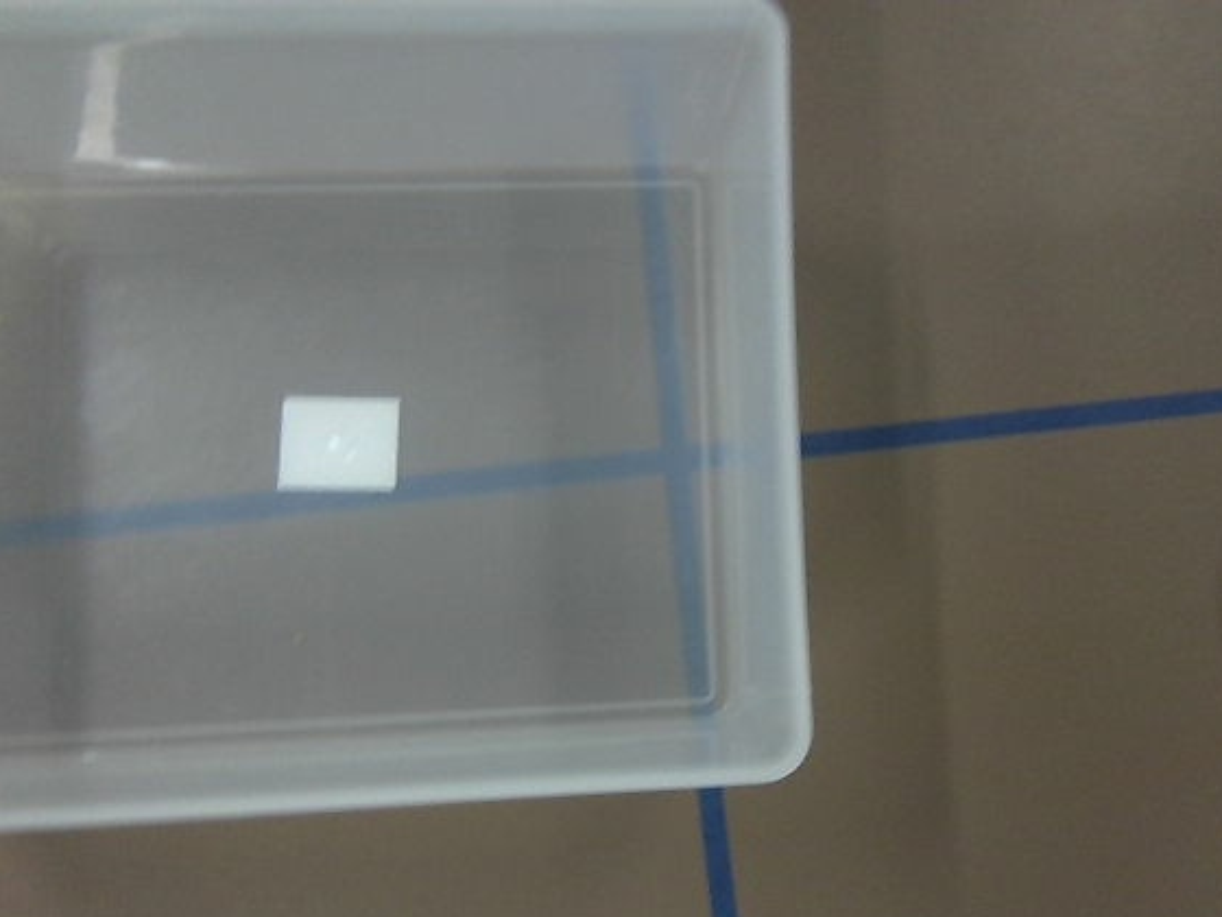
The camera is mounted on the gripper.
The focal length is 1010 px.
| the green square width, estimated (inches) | not found |
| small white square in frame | Y |
